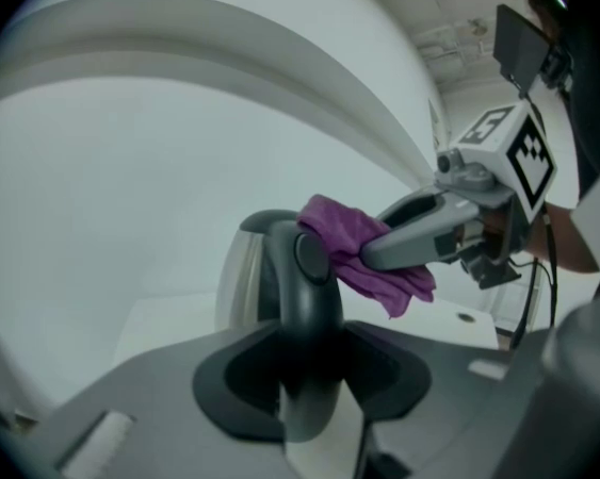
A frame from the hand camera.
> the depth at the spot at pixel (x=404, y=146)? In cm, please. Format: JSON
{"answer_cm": 61}
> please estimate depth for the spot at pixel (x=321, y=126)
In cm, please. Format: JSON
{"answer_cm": 45}
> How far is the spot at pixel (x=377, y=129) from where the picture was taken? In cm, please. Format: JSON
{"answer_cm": 54}
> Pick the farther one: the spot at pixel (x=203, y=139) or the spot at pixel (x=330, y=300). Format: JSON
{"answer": "spot at pixel (x=203, y=139)"}
